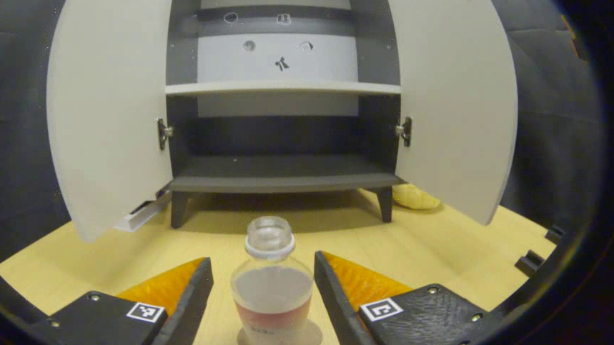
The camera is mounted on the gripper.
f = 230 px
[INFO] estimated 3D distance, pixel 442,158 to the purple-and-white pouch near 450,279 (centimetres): no purple-and-white pouch in view
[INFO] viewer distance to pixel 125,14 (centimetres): 17
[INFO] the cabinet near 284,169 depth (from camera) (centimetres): 50
